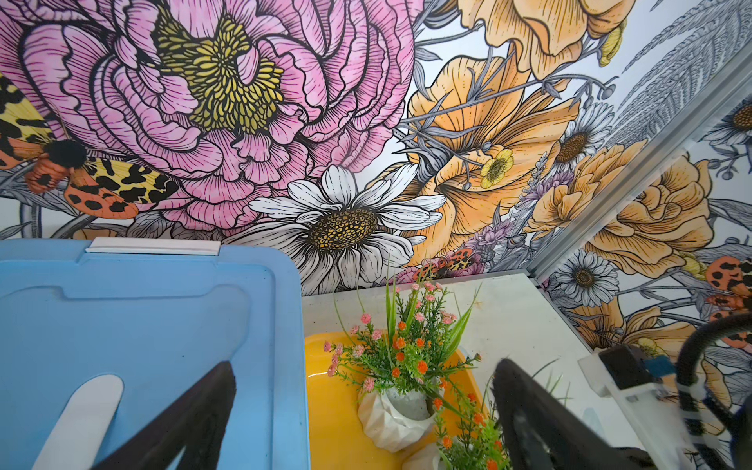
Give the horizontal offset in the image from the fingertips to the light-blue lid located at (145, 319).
Approximately 162 mm to the left.
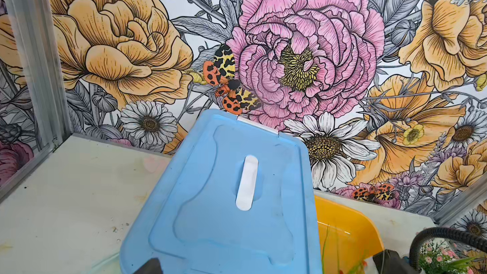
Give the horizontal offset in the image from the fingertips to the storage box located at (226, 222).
Approximately 66 mm to the left.
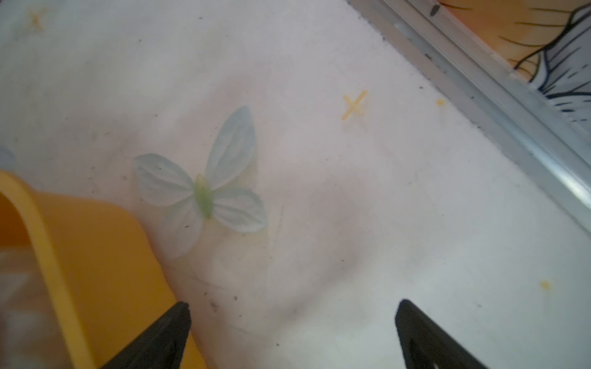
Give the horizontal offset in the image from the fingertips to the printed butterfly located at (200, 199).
Approximately 71 mm to the left.
